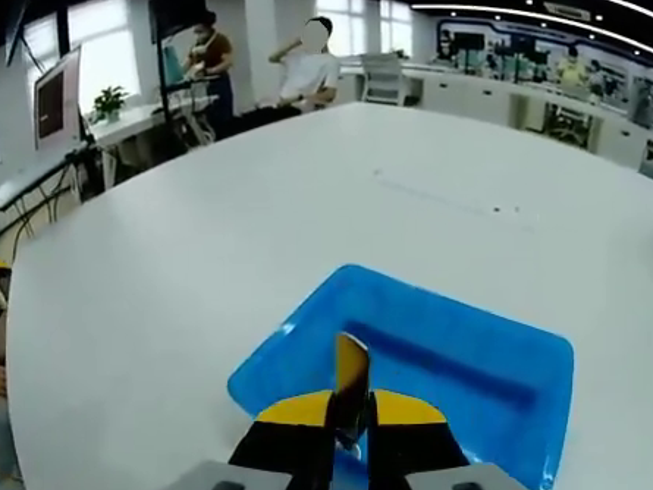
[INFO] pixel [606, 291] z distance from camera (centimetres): 22.5
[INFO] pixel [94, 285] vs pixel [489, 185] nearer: pixel [94, 285]
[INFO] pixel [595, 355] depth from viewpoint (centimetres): 17.3
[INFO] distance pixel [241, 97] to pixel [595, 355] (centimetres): 464.7
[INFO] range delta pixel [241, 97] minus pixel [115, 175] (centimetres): 232.5
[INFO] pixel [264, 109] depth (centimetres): 192.4
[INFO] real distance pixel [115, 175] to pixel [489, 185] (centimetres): 209.6
